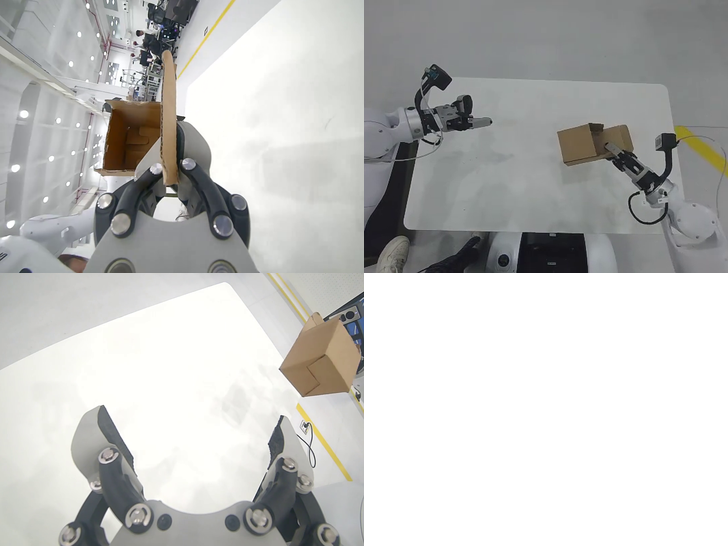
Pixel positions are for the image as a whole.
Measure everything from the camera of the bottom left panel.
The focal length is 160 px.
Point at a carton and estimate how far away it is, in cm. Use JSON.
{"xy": [324, 361], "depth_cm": 22.4}
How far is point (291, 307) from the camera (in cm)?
244.4
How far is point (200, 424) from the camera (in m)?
0.420
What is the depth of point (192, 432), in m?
0.402
